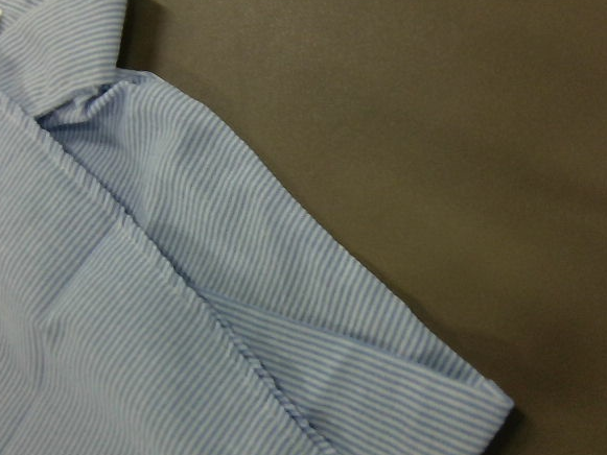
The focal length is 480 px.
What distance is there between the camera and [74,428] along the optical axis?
185 millimetres

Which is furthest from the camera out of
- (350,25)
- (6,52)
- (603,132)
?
(6,52)

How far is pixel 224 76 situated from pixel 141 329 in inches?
3.91

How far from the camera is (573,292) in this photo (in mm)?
143

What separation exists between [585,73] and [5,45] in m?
0.23

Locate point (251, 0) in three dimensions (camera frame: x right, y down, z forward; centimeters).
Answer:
(-2.0, -8.7, 18.3)

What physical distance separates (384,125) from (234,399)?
0.10 m

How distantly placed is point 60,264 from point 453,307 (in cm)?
14.6

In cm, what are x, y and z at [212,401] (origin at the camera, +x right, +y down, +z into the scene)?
(-3.1, 5.8, 16.3)

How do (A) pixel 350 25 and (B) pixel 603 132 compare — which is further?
(A) pixel 350 25

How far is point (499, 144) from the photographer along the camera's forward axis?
15.2 centimetres

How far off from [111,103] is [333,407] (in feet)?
0.47

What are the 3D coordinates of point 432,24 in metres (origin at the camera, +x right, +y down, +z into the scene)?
(0.043, -0.068, 0.161)

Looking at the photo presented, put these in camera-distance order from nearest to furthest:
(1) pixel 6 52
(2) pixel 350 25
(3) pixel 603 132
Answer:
(3) pixel 603 132, (2) pixel 350 25, (1) pixel 6 52

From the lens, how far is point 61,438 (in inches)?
7.38

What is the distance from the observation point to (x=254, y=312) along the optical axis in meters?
0.17

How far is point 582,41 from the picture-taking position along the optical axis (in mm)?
146

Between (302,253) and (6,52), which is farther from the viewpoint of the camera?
(6,52)

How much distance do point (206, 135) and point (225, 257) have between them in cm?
4.7

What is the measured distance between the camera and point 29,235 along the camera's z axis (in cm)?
19.4

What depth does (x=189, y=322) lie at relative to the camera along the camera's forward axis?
17.0cm

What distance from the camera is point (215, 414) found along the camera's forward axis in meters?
0.16

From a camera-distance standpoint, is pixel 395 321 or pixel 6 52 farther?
pixel 6 52
